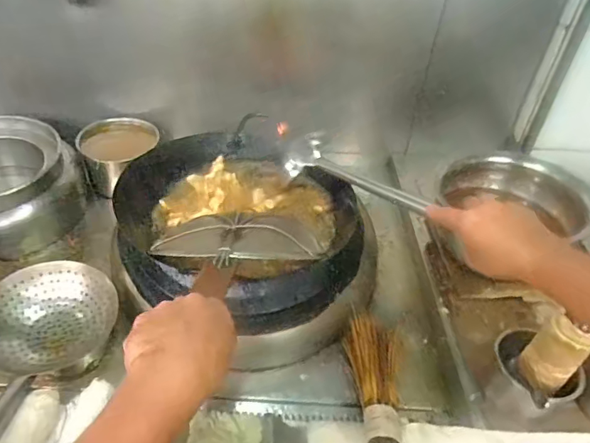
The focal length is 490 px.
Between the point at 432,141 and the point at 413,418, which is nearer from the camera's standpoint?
the point at 413,418

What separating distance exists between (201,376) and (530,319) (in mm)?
725

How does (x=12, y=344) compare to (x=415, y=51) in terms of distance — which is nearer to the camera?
(x=12, y=344)

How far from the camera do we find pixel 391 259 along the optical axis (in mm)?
1079

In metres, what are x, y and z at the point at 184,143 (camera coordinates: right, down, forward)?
(-0.228, -0.160, 0.994)

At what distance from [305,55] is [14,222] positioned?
2.466 feet

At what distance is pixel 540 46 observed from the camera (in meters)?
1.129

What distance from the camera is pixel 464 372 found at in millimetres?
825

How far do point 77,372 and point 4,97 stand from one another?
0.831 metres

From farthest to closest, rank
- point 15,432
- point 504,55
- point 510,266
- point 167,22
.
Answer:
point 504,55, point 167,22, point 15,432, point 510,266

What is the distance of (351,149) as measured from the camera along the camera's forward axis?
1.256m

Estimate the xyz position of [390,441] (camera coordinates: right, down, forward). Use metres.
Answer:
(0.126, 0.293, 0.663)

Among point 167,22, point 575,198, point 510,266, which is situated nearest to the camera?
point 510,266

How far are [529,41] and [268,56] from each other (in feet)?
1.936

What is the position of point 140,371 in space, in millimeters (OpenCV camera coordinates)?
(-108, 104, 335)

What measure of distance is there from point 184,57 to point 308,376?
766 mm

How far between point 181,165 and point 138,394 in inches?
27.27

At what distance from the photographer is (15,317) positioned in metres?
0.830

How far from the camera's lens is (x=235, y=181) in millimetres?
956

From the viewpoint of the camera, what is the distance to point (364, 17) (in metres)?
1.100

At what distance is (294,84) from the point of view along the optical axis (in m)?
1.194

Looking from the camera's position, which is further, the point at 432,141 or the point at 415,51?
the point at 432,141

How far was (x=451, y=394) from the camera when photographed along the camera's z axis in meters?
0.849
